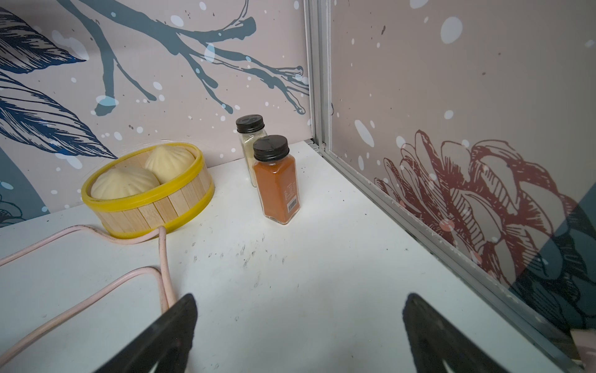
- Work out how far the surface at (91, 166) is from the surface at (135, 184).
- Roughly 22.2 centimeters in a straight line.
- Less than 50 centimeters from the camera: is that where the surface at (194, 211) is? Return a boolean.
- true
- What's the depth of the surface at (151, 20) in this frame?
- That's 35.9 centimeters.
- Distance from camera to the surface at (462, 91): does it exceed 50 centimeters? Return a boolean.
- false
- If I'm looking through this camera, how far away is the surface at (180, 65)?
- Its depth is about 40.2 centimeters.
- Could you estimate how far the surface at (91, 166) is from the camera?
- Maybe 40.5 centimeters.
